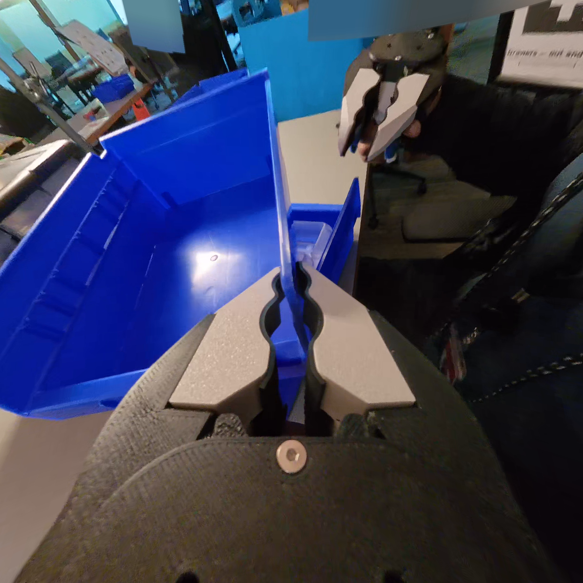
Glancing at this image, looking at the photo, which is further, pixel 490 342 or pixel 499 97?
pixel 499 97

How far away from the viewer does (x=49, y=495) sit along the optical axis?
0.289 m

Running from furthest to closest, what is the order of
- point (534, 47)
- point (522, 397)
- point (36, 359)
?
point (534, 47), point (522, 397), point (36, 359)

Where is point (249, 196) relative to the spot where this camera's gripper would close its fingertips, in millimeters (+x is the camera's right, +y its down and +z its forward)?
(-55, -108, 166)

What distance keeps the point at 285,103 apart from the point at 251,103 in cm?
74.5

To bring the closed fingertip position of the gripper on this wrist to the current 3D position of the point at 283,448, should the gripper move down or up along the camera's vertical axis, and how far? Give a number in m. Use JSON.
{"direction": "down", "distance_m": 0.050}

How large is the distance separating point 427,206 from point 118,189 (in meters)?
0.509

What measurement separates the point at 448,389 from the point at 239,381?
0.058 meters

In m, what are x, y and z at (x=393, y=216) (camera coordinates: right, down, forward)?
(0.599, -0.443, 1.443)

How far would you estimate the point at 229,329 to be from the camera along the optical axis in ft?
0.288

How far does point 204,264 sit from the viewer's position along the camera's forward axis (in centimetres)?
27.5

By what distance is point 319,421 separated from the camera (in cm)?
23.8

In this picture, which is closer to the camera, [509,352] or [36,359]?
[36,359]

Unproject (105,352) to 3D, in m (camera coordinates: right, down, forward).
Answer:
(-0.174, 0.057, 0.229)

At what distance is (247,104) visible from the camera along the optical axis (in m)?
0.270

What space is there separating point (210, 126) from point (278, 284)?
265mm

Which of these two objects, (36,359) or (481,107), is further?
(481,107)

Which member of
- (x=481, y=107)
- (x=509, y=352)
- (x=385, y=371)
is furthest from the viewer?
(x=481, y=107)

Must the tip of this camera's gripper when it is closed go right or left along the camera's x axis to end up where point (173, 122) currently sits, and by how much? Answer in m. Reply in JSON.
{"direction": "left", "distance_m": 0.135}

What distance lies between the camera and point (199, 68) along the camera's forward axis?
189.4 cm

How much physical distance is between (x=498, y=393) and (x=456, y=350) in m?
0.083

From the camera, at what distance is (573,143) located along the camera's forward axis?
10.90 inches

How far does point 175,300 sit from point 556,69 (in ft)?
2.525

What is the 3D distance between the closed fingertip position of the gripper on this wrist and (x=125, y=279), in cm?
21.6

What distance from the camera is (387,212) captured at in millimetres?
1485

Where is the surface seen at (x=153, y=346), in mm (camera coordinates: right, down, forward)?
(-132, 53, 235)

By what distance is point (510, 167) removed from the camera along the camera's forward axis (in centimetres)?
32.3
